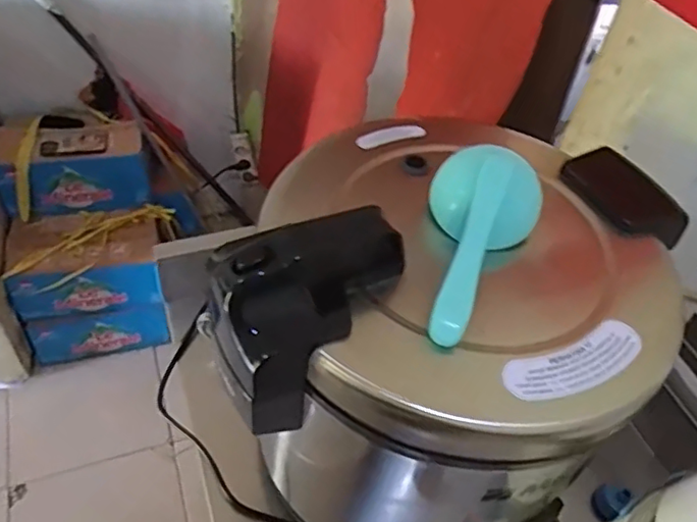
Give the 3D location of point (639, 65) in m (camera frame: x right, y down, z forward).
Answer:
(0.349, -0.234, 0.730)

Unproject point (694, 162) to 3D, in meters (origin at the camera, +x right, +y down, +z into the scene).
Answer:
(0.392, -0.111, 0.690)

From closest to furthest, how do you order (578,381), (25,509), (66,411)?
(578,381)
(25,509)
(66,411)

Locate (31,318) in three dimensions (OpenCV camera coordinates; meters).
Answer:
(-0.867, 0.157, 1.663)

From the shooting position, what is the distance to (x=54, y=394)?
5.858 ft

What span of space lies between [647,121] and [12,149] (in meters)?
1.64

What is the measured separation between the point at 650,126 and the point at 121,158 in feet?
4.69

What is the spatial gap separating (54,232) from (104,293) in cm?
21.2

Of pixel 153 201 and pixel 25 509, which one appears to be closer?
pixel 25 509

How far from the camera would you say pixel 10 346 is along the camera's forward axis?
5.444 feet

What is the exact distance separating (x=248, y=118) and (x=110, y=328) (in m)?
0.77

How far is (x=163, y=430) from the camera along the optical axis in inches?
69.45

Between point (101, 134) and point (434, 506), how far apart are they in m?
1.46

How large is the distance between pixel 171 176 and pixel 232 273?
4.768 feet

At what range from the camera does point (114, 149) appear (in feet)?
5.60

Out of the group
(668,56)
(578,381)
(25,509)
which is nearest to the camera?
(578,381)

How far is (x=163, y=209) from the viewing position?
1787mm

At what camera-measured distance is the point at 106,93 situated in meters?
1.83

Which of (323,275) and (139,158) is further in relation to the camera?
(139,158)

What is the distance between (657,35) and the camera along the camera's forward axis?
694mm

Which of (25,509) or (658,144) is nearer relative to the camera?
(658,144)

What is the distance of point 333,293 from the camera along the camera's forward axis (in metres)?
0.46

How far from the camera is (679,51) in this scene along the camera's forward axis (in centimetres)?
67.3
